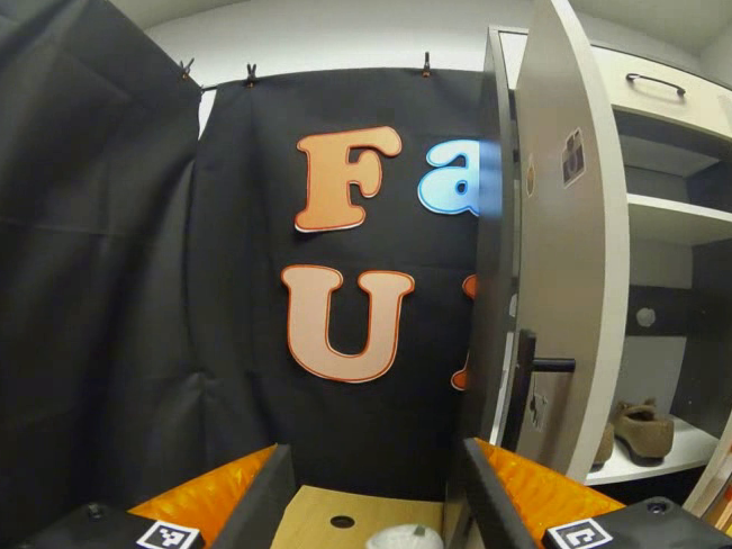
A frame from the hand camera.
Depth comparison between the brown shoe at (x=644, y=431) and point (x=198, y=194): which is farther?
Point (x=198, y=194)
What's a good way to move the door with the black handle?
Grip the black handle and swing the door slowly on its hinges, keeping clear of the cloth and shelves.
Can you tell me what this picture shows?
An open gripper with orange fingers faces a black cloth decorated with large colorful letters, next to an open door and a shelving unit with brown shoes on it.
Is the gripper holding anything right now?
No, its jaws are open and nothing is held between them.
